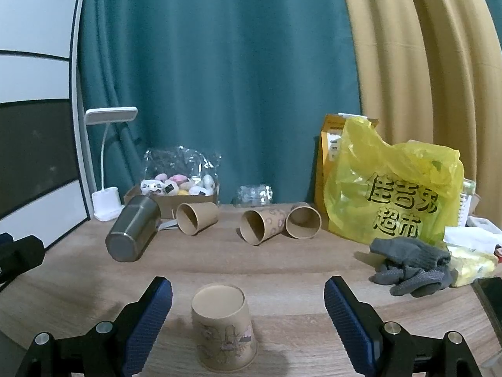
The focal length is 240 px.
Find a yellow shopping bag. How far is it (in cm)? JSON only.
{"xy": [384, 190], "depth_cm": 43.8}
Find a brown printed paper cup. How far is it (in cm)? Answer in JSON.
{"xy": [267, 220], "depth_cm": 45.9}
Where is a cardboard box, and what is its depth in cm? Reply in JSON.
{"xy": [168, 204], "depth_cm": 58.1}
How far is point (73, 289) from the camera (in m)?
0.327
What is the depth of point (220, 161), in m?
0.681
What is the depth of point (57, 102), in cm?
43.9
